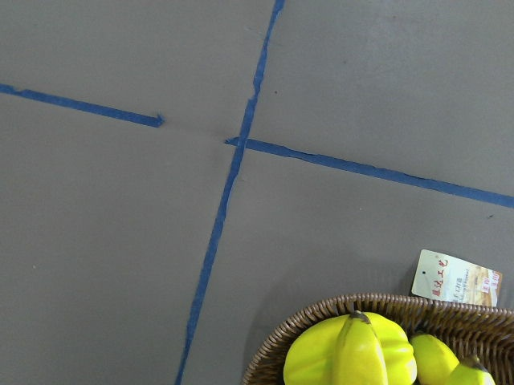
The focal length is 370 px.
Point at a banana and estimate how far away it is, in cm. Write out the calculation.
Location: (359, 364)
Edges: (336, 348), (381, 348)
Size in the image = 381 - 336 = 45 px
Physical size ≈ 3.0 cm
Distance = focal length · physical size / size in the image = 370 · 3.0 / 45 = 24.7 cm
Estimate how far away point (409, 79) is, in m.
0.360
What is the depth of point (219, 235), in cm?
37.1
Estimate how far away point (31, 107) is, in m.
0.413
